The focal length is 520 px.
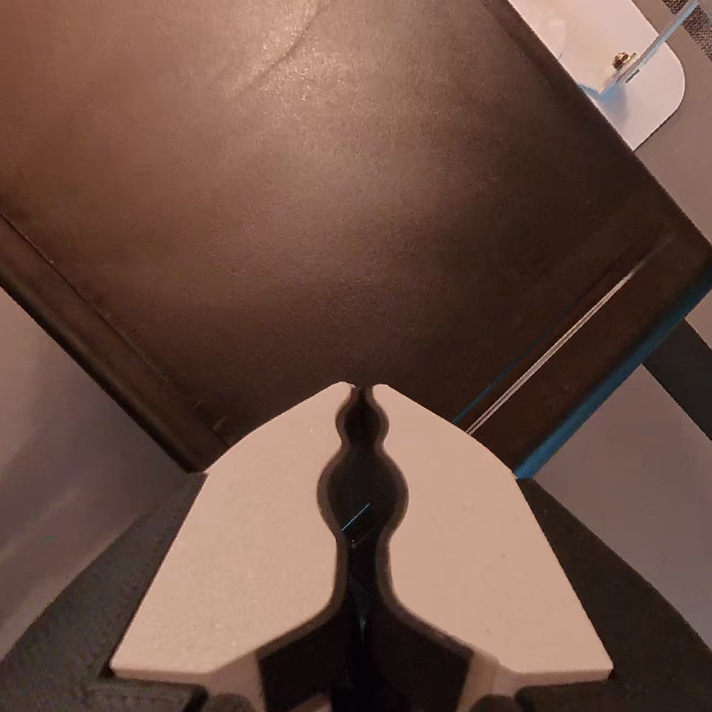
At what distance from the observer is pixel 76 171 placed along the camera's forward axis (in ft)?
0.483

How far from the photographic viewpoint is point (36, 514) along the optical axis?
331 mm

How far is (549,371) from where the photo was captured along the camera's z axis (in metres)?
0.154

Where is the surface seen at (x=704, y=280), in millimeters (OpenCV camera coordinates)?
(106, -21, 162)

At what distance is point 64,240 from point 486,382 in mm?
120

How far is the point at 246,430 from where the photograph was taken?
0.465 ft

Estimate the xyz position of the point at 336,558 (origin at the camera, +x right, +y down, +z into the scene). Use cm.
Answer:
(-0.3, 3.1, 7.5)

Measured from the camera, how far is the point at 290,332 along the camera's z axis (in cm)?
14.8

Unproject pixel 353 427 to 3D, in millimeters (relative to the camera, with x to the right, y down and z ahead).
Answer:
(0, 18, 121)

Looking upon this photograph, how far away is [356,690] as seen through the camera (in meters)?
0.321

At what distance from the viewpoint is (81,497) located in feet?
1.098

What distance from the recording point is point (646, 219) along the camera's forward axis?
163 millimetres

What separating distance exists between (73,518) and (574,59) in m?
0.469

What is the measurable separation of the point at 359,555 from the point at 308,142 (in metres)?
0.116

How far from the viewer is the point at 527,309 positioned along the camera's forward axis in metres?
0.156
